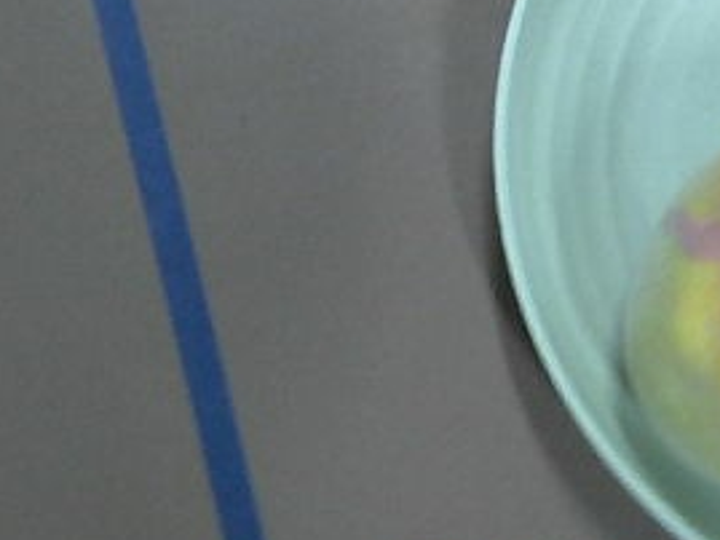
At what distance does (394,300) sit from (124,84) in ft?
0.29

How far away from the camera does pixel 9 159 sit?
316mm

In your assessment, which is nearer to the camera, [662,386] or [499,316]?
[662,386]

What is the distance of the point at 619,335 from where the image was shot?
30.1cm

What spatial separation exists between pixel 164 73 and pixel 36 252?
0.06 m

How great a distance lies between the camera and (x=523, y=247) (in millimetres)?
298

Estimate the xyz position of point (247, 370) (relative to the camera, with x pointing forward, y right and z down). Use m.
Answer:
(0.313, -0.028, 0.025)

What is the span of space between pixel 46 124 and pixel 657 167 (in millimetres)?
155

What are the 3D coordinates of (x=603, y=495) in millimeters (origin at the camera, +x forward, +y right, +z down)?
(308, 60, 56)

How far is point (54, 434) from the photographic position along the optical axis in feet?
1.03

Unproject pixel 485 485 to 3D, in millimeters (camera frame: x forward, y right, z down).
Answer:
(310, 31, 53)

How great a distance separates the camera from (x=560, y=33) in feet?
0.98

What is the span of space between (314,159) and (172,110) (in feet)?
0.13

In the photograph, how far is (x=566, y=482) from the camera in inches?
12.15

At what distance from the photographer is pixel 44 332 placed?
1.031 feet

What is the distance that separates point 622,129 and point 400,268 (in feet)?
0.22

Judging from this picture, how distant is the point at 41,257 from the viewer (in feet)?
1.03

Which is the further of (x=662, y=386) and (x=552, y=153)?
(x=552, y=153)

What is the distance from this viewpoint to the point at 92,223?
315 millimetres

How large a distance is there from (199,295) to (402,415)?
5.9cm
